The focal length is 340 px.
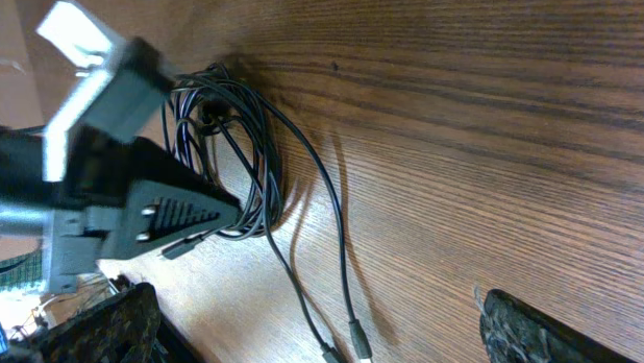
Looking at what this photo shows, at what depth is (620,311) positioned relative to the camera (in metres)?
0.115

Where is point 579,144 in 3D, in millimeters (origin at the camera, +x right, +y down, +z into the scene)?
(87, -12, 113)

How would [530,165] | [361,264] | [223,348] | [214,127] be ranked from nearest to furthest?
[530,165] < [361,264] < [214,127] < [223,348]

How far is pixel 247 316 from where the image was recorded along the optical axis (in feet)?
0.988

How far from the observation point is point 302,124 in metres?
0.200

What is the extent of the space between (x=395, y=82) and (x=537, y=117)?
2.35 inches

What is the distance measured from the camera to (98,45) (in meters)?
0.144

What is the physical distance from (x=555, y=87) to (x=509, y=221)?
0.052 m

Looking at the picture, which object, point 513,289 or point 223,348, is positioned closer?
point 513,289

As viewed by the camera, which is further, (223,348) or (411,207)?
(223,348)

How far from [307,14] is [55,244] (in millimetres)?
171

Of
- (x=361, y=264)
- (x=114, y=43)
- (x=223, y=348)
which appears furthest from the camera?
(x=223, y=348)

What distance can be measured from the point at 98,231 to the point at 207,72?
12.5 centimetres

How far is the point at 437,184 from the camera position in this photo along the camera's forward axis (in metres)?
0.151

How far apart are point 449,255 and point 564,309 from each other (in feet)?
0.150

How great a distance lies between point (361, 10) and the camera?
158mm

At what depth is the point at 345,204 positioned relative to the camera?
19.1 cm

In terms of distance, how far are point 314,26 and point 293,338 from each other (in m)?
0.218

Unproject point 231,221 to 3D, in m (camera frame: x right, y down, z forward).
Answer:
(-0.065, 0.029, 0.244)

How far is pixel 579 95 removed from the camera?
110mm

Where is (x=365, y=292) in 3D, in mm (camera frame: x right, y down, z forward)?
(25, 64, 196)

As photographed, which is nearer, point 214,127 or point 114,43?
point 114,43

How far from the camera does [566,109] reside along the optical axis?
0.371 ft
